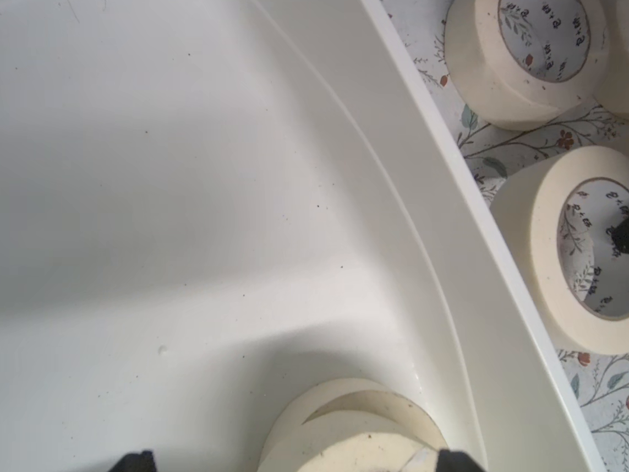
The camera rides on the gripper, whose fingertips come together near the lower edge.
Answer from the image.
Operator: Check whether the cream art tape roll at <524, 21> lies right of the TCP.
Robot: Yep.
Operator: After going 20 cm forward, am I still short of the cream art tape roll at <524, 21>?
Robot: Yep.
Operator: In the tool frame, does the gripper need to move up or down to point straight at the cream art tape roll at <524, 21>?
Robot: Up.
